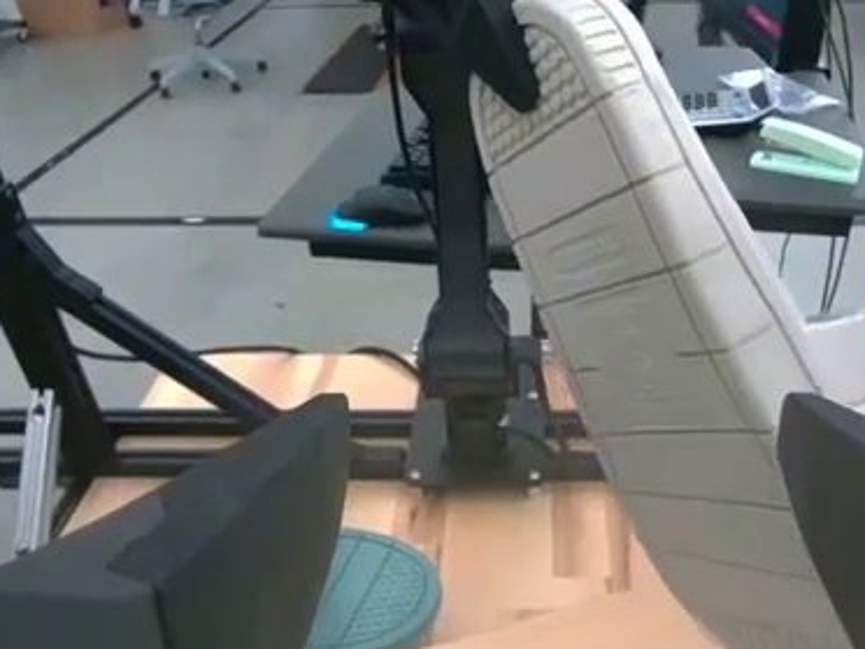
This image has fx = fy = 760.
On which side, left or right, of the fingers is the pale grey slide at (689, 345)?
Right.
I need the approach-axis distance from the fingertips to the pale grey slide at (689, 345). Report lengths in cm.
10.3 cm.
